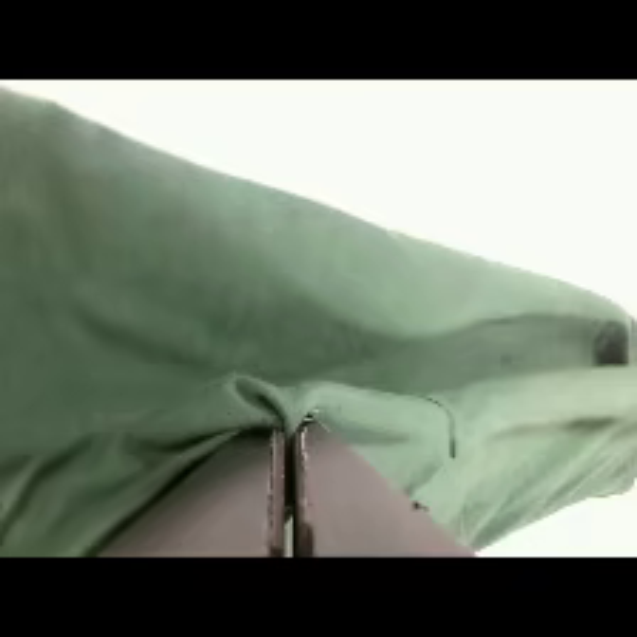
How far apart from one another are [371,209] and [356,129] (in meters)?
0.04

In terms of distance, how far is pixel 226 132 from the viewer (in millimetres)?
228

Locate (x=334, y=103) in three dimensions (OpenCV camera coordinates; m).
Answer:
(0.014, -0.087, 0.263)

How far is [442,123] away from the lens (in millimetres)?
320

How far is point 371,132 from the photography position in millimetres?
283

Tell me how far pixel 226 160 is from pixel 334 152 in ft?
0.18

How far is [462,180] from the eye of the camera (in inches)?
13.54

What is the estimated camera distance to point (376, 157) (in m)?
0.29

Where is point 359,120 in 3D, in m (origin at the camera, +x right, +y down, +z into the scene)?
(0.025, -0.085, 0.276)

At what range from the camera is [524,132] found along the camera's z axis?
0.38 meters

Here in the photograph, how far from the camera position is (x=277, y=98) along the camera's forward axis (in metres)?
0.24

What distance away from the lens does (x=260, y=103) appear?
236mm

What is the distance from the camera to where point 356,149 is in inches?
10.98

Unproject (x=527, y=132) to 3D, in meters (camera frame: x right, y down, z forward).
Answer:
(0.128, -0.110, 0.380)
